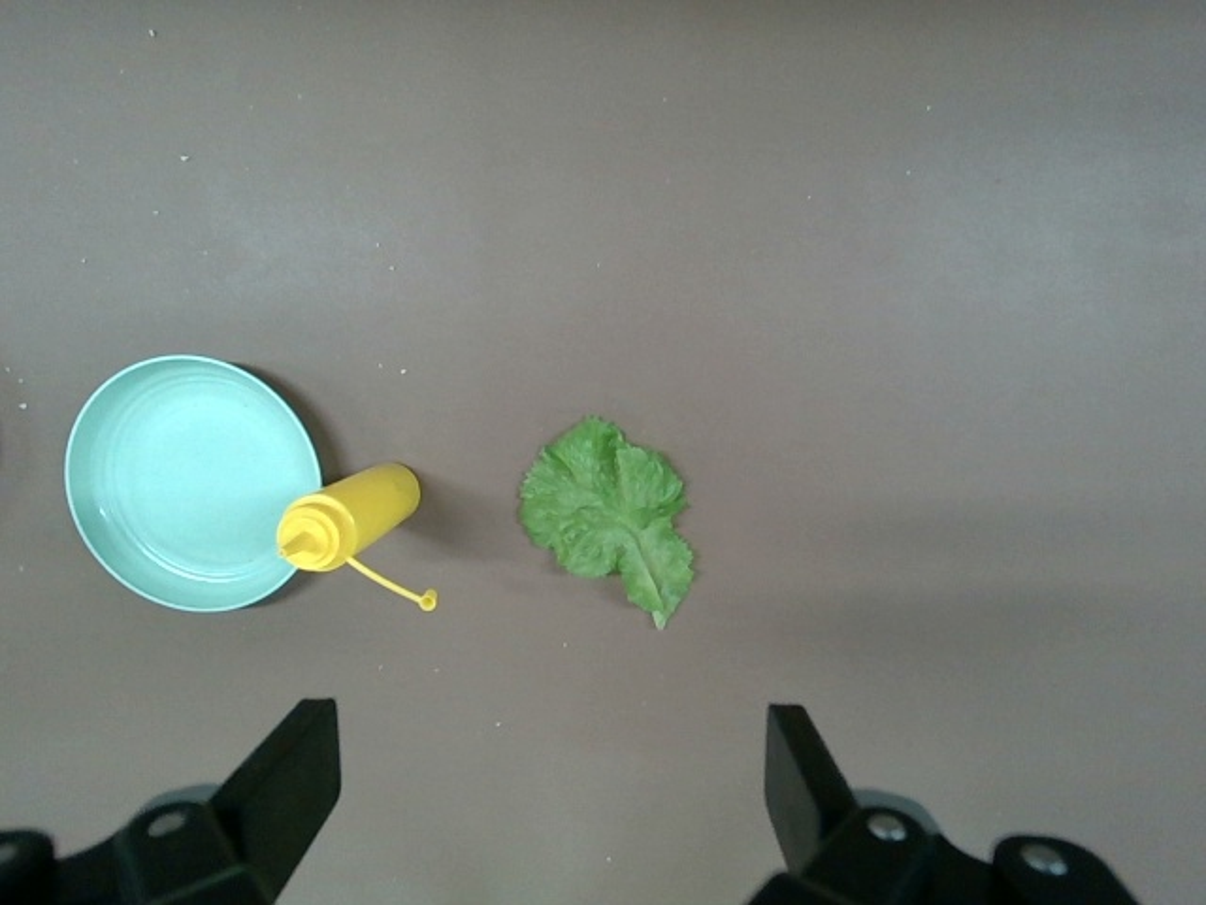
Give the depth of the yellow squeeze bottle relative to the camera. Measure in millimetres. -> 418
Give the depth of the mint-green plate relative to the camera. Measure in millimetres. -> 567
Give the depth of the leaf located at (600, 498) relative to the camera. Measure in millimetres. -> 553
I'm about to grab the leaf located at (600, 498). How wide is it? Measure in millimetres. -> 143
